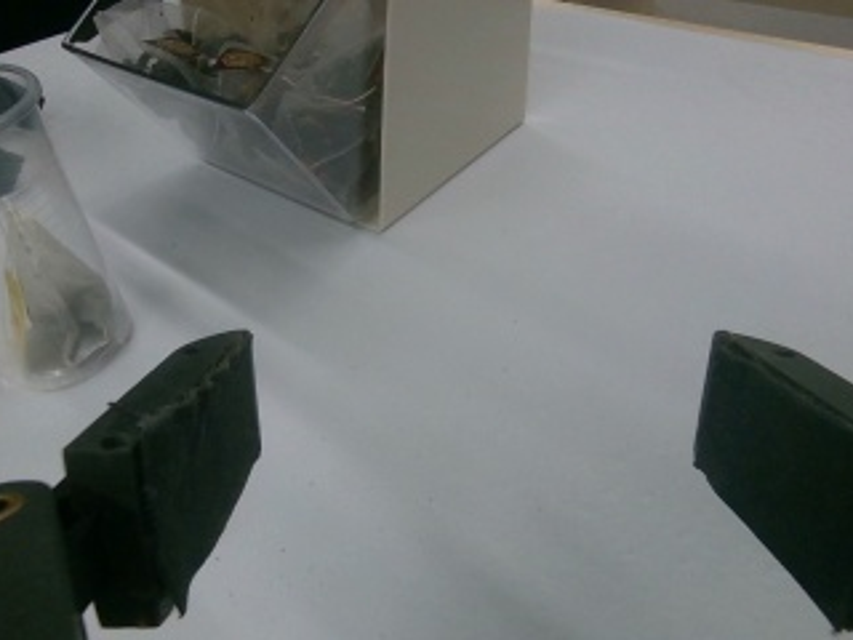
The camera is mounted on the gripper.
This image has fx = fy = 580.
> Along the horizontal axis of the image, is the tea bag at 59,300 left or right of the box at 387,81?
left
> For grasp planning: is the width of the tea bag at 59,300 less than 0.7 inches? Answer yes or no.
no
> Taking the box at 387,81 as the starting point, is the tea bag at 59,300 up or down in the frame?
down
